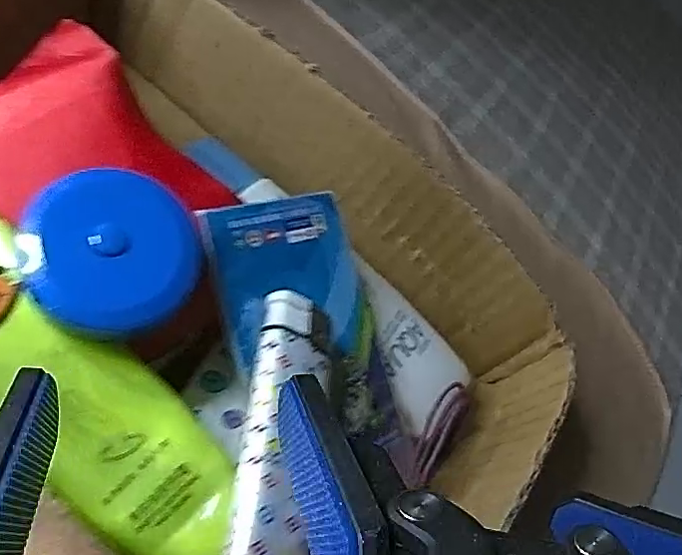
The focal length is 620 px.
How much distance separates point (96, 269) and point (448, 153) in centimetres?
24.1

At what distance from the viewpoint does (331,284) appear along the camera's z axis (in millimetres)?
204

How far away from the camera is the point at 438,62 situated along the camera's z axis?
15.42 inches

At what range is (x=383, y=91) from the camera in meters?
0.342

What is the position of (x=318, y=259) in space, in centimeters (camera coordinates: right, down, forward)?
(-0.7, -0.6, 20.4)

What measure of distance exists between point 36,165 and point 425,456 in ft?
0.542

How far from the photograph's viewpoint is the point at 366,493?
88mm

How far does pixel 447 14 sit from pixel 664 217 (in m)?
0.238

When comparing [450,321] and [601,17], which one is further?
[601,17]

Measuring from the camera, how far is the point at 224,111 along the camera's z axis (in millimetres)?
254

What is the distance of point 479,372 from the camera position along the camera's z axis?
0.270 m

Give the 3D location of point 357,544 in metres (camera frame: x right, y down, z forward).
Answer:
(0.004, 0.036, 0.078)

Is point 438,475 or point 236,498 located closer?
point 236,498

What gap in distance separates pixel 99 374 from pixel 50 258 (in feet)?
0.110

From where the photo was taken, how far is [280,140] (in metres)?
0.251

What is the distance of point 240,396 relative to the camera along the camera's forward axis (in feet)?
0.606

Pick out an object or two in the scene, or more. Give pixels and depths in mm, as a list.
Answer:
- blue round lid (111,246): 151 mm
- red pouch (16,133): 165 mm
- green bottle (86,409): 148 mm

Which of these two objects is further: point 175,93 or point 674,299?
point 674,299
